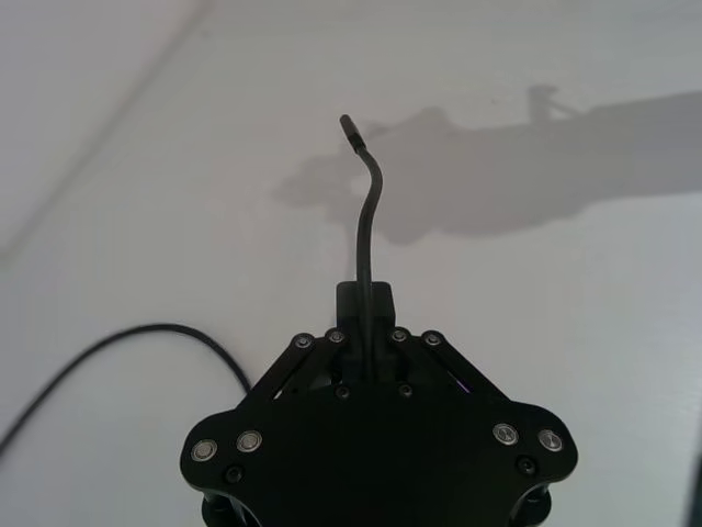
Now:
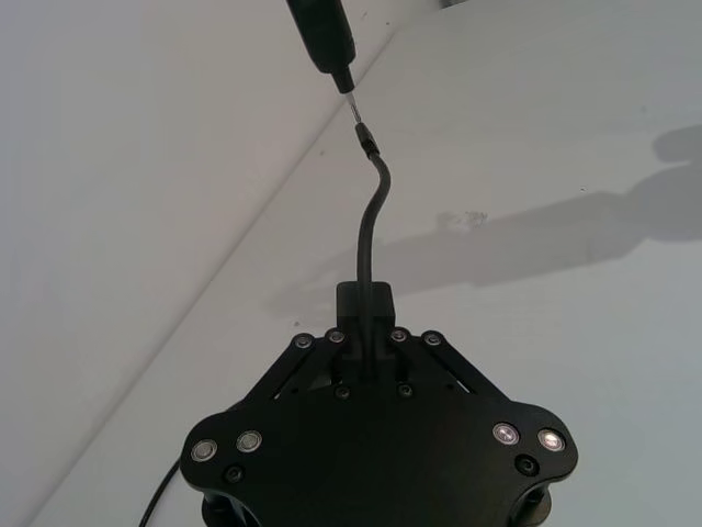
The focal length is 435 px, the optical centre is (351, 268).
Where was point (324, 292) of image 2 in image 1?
[191, 214]
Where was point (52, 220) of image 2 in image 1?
out of view
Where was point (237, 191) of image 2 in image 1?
[88, 77]
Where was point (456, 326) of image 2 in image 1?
[340, 264]
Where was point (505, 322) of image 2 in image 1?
[395, 261]
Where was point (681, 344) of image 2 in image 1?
[584, 296]
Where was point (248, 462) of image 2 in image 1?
on the gripper
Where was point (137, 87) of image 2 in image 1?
out of view
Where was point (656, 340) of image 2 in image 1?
[558, 291]
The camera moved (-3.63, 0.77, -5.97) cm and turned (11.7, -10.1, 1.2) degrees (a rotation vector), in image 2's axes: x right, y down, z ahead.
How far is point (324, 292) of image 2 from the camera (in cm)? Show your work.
In image 1: (191, 214)
Lens distortion: small
Corrected for the turn = (191, 214) rotated by (-11.7, 10.1, -1.2) degrees = (274, 306)
Shift in x = 274 - 324 = -50 px
Pixels from centre = 274 - 351 = -77 px
Depth = (focal length · move right - pixels from centre · move ahead) / shift = (435 · (-3.63) - (-77) · (-5.97)) / (-50) = (-1579.05 - 459.69) / (-50) = -2038.74 / (-50) = 40.8 cm
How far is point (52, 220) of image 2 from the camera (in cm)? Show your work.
In image 1: out of view, so can't triangulate
Depth ≈ 40.2 cm
